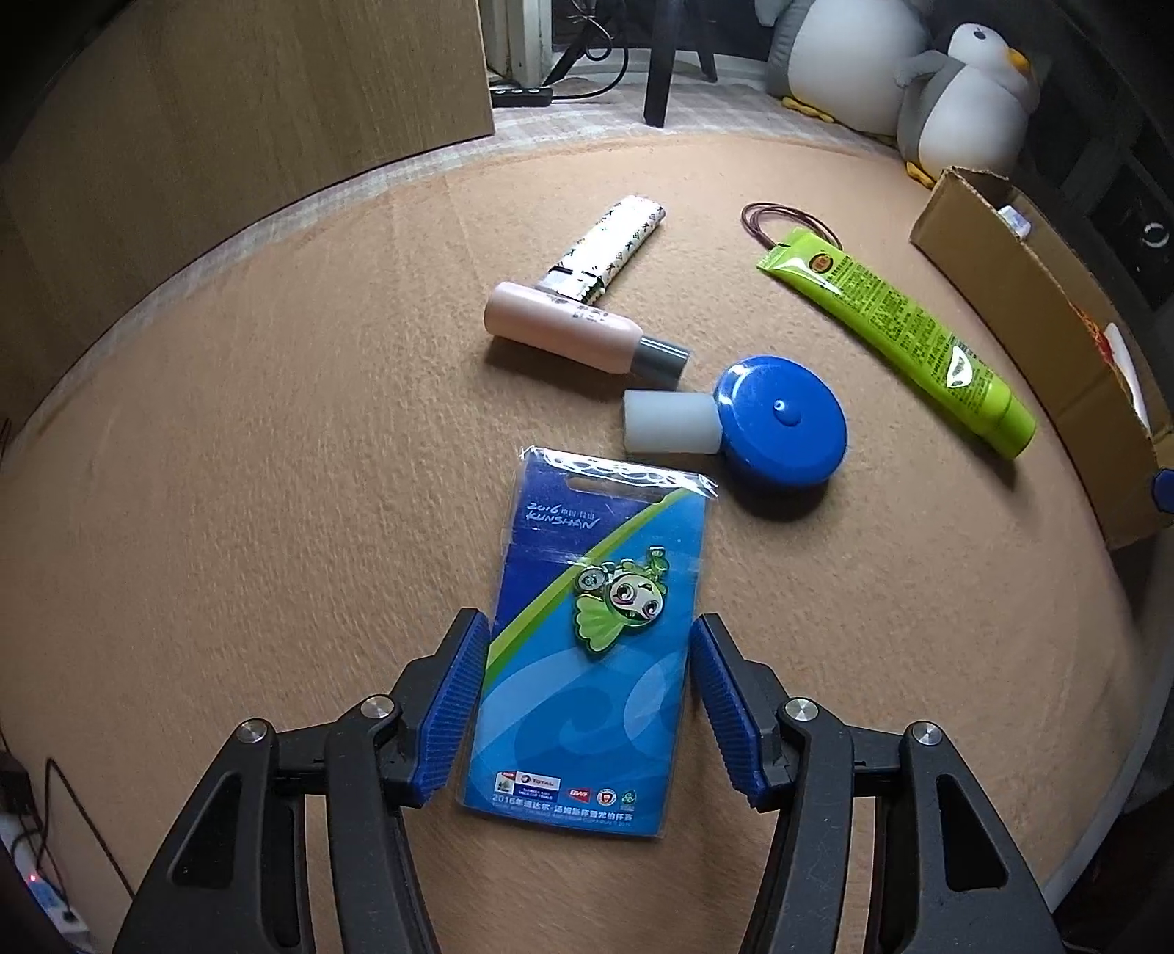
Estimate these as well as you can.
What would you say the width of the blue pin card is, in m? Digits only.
0.054
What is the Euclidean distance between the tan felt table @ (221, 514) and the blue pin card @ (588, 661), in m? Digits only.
0.150
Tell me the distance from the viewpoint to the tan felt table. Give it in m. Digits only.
0.134
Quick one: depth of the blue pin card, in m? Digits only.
0.114
